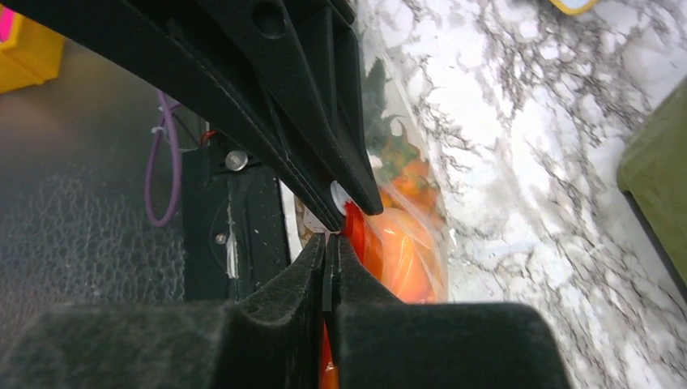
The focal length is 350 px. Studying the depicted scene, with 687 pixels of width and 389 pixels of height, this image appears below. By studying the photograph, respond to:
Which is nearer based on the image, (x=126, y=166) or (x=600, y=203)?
(x=600, y=203)

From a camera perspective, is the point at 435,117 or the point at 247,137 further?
the point at 435,117

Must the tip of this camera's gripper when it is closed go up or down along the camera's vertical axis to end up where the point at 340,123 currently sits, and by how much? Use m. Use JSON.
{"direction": "up", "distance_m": 0.046}

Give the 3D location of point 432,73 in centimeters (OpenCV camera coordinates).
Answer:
(11.0, -15.7, 44.6)

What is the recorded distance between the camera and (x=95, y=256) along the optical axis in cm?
43.2

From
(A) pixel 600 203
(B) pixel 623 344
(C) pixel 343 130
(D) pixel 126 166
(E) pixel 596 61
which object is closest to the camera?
(C) pixel 343 130

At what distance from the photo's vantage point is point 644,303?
0.314m

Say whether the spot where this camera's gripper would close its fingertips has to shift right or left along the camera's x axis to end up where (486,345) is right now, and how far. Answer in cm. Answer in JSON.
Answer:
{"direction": "right", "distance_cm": 2.0}

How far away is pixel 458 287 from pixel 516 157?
6.23 inches

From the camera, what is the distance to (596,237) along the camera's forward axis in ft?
1.119

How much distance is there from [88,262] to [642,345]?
0.593 meters

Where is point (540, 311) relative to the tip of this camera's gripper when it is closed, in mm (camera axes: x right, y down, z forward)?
(189, 89, 177)

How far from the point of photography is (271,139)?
115 millimetres

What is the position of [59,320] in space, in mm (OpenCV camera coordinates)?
(-28, 12, 34)

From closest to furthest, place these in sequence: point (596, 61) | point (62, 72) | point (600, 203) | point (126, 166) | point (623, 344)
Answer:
1. point (623, 344)
2. point (600, 203)
3. point (596, 61)
4. point (126, 166)
5. point (62, 72)

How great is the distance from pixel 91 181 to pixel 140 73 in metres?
0.481

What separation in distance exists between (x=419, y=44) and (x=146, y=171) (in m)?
0.402

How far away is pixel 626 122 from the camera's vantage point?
1.241ft

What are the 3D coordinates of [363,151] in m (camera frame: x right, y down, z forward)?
(0.007, -0.018, 0.143)

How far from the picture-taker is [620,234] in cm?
33.8

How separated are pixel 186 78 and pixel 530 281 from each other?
0.346m

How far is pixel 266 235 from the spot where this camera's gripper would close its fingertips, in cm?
27.0

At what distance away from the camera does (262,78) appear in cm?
10.6

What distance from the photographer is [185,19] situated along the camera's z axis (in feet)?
0.300

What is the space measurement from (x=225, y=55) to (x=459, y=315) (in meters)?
0.098

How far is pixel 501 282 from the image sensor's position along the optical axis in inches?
13.45

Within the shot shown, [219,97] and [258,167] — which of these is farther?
[258,167]
